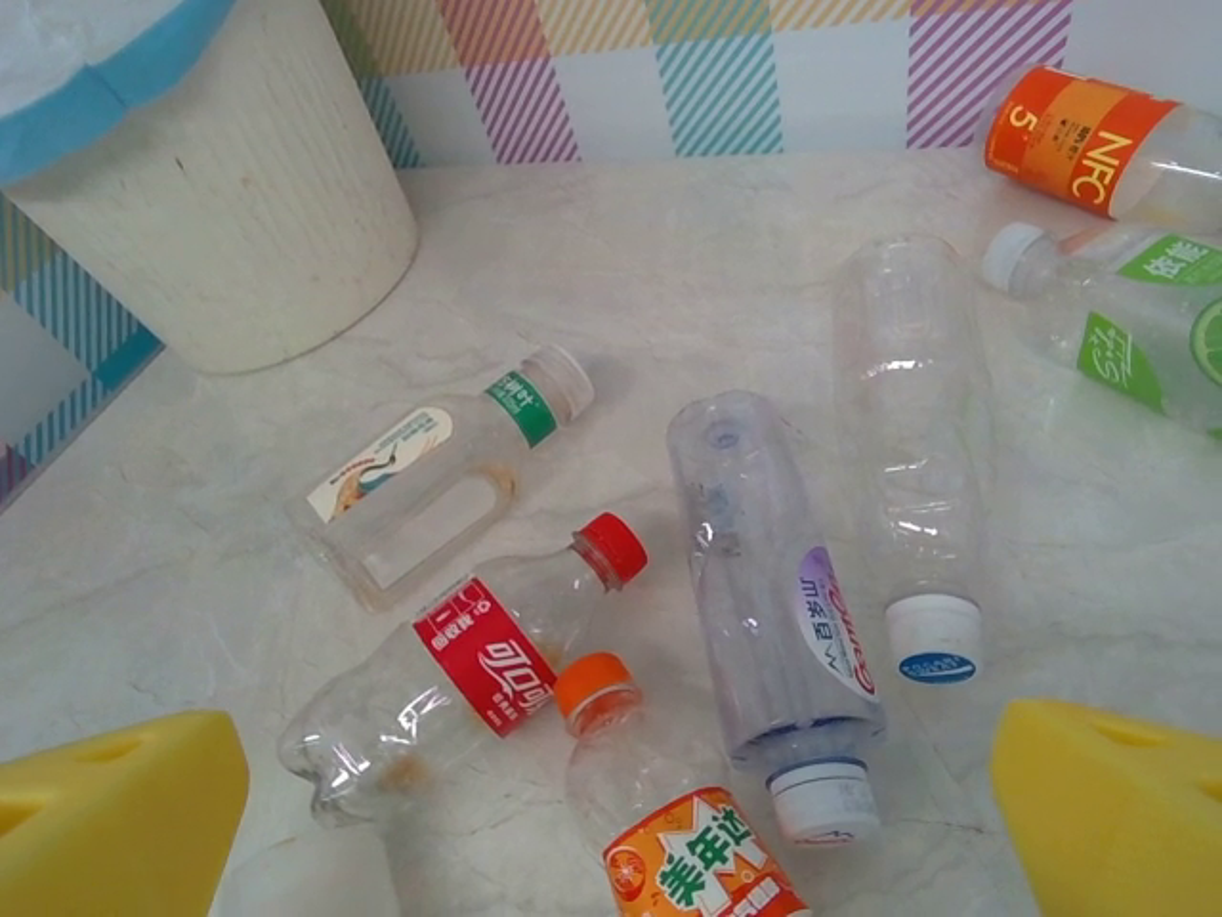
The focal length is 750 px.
To slide the orange-label bottle at column 1066, row 132 to the nearest side edge of the photo, which way should it move, right or left? Return JSON. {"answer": "right"}
If the picture were reflected across its vertical centre line, is the orange-label bottle at column 1066, row 132 then to the right or left of the white-labelled bottle at column 799, row 711? Return JSON. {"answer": "left"}
Would the white-labelled bottle at column 799, row 711 need a longer hook than the orange-label bottle at column 1066, row 132 to pull it in to the camera? Return JSON. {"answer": "no"}
Which way does the white-labelled bottle at column 799, row 711 travel if it's shoved inward, toward the photo's middle, right or left? Return JSON. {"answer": "left"}
